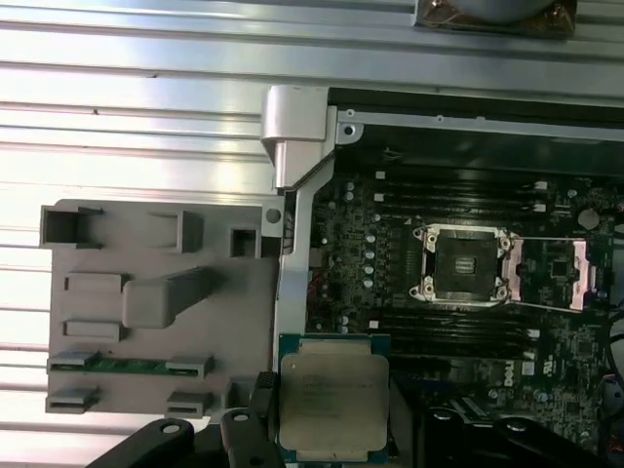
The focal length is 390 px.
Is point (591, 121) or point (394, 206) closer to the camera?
point (591, 121)

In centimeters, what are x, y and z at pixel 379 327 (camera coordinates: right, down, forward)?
(6.5, 8.2, 36.4)

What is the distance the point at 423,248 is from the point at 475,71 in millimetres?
190

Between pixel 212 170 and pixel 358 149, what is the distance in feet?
0.496

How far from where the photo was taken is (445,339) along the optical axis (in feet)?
1.204

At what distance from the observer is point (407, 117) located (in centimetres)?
21.6

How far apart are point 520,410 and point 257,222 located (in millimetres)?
313

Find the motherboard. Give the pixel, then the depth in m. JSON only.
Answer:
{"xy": [390, 244], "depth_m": 0.362}

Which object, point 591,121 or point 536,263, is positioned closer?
point 591,121

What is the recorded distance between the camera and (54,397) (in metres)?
0.353

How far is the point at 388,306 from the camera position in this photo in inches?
14.48

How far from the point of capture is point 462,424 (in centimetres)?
10.9

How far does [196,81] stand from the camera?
38.3 centimetres

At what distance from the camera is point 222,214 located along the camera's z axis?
14.87 inches

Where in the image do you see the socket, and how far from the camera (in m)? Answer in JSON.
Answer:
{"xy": [466, 265], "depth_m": 0.365}

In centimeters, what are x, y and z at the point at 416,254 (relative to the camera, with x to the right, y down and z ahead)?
(10.1, 1.4, 36.6)

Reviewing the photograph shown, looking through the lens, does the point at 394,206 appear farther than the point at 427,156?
Yes

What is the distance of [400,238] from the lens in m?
0.364

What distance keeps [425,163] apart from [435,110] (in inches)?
5.91
